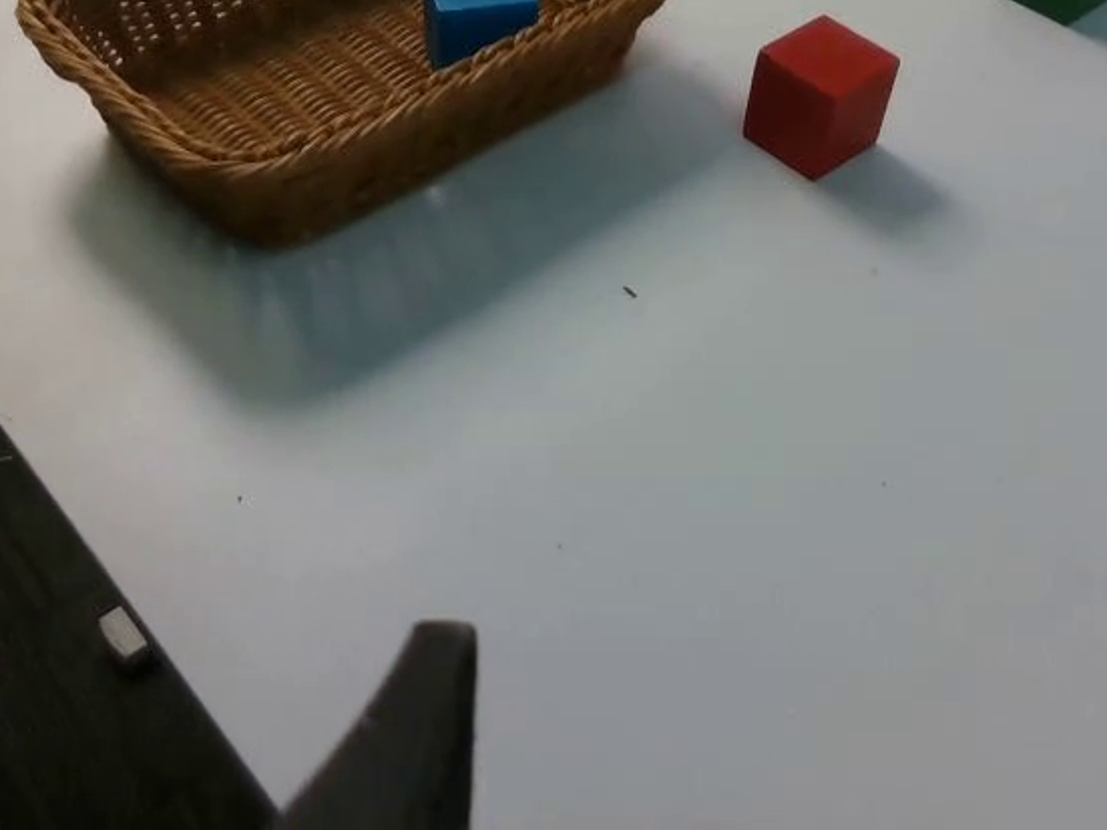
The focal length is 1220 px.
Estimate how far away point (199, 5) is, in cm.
63.3
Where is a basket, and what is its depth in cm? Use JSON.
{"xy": [242, 41], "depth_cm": 65.1}
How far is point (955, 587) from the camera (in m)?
0.443
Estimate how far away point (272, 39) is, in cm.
65.5
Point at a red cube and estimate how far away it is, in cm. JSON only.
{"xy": [822, 81], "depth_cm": 57.3}
